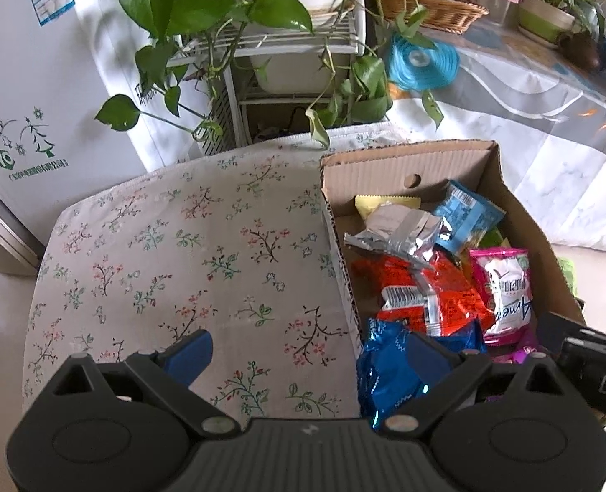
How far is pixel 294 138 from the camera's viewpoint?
428 mm

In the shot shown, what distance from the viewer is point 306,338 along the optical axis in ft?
0.850

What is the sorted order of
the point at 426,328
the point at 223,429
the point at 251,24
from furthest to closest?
1. the point at 251,24
2. the point at 426,328
3. the point at 223,429

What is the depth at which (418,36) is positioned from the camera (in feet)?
1.057

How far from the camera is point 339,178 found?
276mm

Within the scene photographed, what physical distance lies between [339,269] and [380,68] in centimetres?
23.7

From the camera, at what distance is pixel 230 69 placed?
518 mm

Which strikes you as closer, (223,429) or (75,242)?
(223,429)

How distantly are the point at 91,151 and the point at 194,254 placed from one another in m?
0.253

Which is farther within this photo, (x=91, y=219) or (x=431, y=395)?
(x=91, y=219)

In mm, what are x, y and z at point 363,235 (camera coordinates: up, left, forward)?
(8, -45, 227)

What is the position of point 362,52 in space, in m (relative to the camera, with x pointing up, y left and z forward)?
(0.222, -0.067, 0.303)

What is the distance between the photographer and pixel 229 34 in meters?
0.283

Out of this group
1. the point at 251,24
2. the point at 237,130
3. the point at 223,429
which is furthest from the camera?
the point at 237,130

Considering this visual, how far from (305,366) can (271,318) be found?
0.179 ft

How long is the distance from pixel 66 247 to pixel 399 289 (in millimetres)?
429

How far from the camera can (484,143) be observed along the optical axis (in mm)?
266

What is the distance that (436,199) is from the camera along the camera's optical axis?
1.034 feet

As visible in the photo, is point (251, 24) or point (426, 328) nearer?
point (426, 328)

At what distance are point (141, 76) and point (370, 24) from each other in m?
0.333

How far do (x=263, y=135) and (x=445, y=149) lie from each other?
618mm

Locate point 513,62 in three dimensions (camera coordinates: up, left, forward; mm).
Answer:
(272, -301, 315)

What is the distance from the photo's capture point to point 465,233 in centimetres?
25.8
